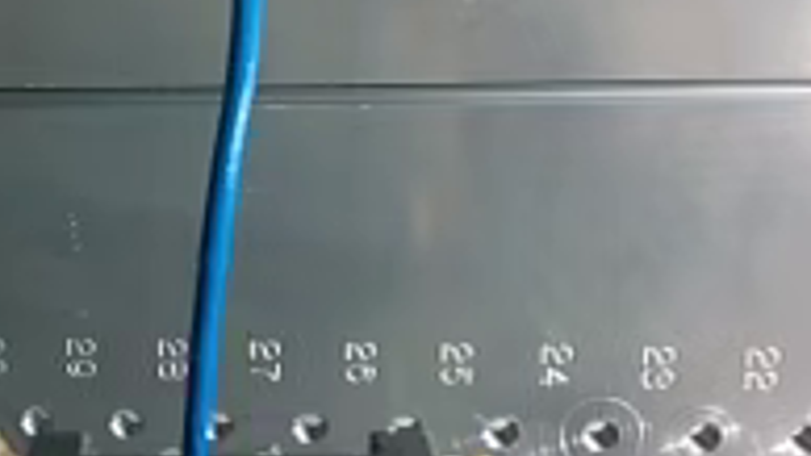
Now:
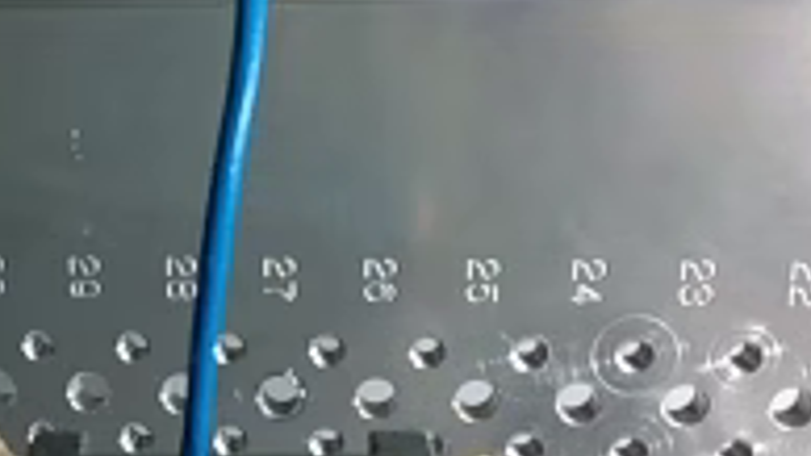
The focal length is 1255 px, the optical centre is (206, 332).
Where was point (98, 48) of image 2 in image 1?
[94, 146]
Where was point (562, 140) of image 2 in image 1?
[530, 234]
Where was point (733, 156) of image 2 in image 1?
[690, 251]
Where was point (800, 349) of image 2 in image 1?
[757, 429]
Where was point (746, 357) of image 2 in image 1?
[705, 437]
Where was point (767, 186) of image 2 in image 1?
[722, 278]
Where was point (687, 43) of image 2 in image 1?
[646, 146]
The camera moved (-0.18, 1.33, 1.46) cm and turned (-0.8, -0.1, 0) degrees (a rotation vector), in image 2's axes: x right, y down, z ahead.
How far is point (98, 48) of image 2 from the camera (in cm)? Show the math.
In image 1: (94, 146)
Lens distortion: small
Corrected for the turn = (94, 146) rotated by (0.8, 0.1, 0) degrees = (96, 128)
Disparity in y = 128 - 48 = 80 px
Pixels from centre = 128 - 332 = -204 px
Depth = (focal length × move down - pixels from centre × move ahead) / disparity = (1255 × 1.33 - (-204) × 1.46) / 80 = (1669.15 - (-297.84)) / 80 = 1966.99 / 80 = 24.6 cm
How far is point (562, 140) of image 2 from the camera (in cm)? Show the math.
In image 1: (530, 234)
Lens distortion: small
Corrected for the turn = (530, 234) rotated by (0.8, 0.1, 0) degrees = (533, 216)
Disparity in y = 216 - 140 = 76 px
Pixels from centre = 216 - 332 = -116 px
Depth = (focal length × move down - pixels from centre × move ahead) / disparity = (1255 × 1.33 - (-116) × 1.46) / 76 = (1669.15 - (-169.36)) / 76 = 1838.51 / 76 = 24.2 cm
